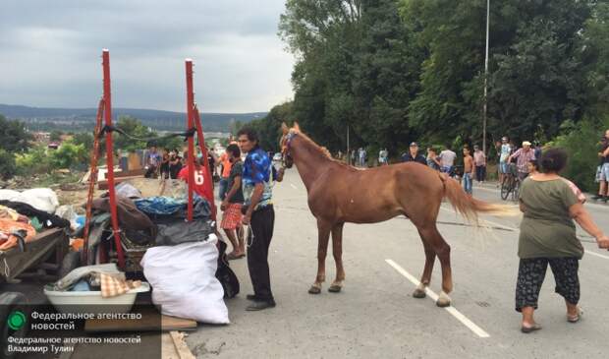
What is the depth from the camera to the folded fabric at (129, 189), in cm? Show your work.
Opposite edges: (114, 188), (141, 192)
True size across the line of sight ≈ 32.7 cm
Size in the image = sqrt((141 - 114)^2 + (192 - 188)^2) = 27 px
Focal length ≈ 550 px
Distance = focal length * true size / size in the image = 550 * 32.7 / 27 = 666.1 cm
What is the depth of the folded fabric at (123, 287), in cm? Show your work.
Opposite edges: (99, 279), (141, 284)
True size across the line of sight ≈ 38.6 cm
Size in the image = sqrt((141 - 99)^2 + (284 - 279)^2) = 42 px
Distance = focal length * true size / size in the image = 550 * 38.6 / 42 = 505.5 cm
